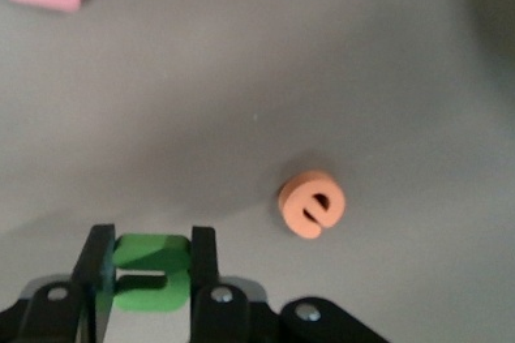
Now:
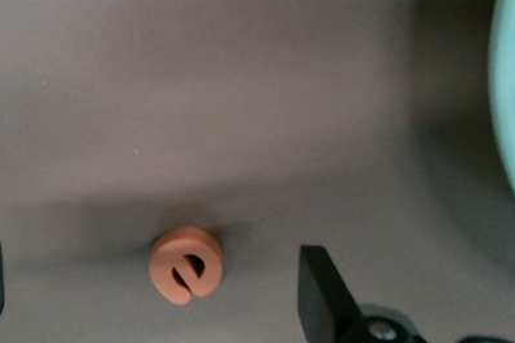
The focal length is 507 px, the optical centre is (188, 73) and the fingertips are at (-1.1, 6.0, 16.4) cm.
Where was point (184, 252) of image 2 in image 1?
[310, 193]
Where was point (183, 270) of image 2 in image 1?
[312, 208]
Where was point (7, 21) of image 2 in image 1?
[127, 28]
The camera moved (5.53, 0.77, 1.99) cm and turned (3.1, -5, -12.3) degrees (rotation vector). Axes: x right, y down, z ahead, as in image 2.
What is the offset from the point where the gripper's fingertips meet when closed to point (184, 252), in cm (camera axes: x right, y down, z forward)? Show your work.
Same point in image 1: (310, 193)
Lens distortion: small
With the camera's turn undone = (310, 193) rotated by (-3.1, 5, 12.3) degrees = (327, 255)
Parallax in x = 327 - 184 = 143 px
Pixels from centre = 327 - 188 = 139 px
Depth = (focal length · move right - pixels from centre · move ahead) / parallax = (507 · 5.53 - 139 · 1.99) / 143 = (2803.71 - 276.61) / 143 = 2527.1 / 143 = 17.7 cm
Right of the camera = (x - centre x) · depth / focal length = (184 - 188) · 17.7 / 507 = -0.1 cm
Down from the camera = (y - centre y) · depth / focal length = (252 - 73) · 17.7 / 507 = 6.2 cm
Offset = (right, down, depth) - fingertips = (-0.1, 6.2, 17.7) - (-1.1, 6.0, 16.4) = (1.0, 0.2, 1.3) cm
Between the fingers? maybe
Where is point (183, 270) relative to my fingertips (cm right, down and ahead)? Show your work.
Same point in image 1: (312, 208)
Lens distortion: small
With the camera's turn undone = (312, 208) rotated by (-3.1, 5, 12.3) degrees = (326, 271)
Parallax in x = 326 - 183 = 143 px
Pixels from centre = 326 - 188 = 138 px
Depth = (focal length · move right - pixels from centre · move ahead) / parallax = (507 · 5.53 - 138 · 1.99) / 143 = (2803.71 - 274.62) / 143 = 2529.09 / 143 = 17.7 cm
Right of the camera = (x - centre x) · depth / focal length = (183 - 188) · 17.7 / 507 = -0.2 cm
Down from the camera = (y - centre y) · depth / focal length = (270 - 73) · 17.7 / 507 = 6.9 cm
Offset = (right, down, depth) - fingertips = (-0.2, 6.9, 17.7) - (-1.1, 6.0, 16.4) = (0.9, 0.9, 1.3) cm
Between the fingers? maybe
